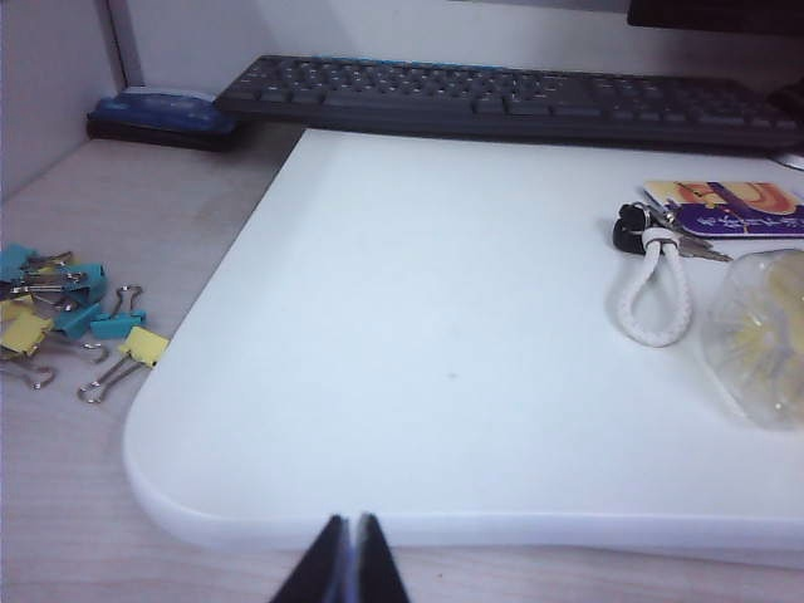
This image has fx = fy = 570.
the teal clip at (113,325) lateral side	left
the yellow clip at (146,346) left/right from fingers (mm; use signs: + is left)	134
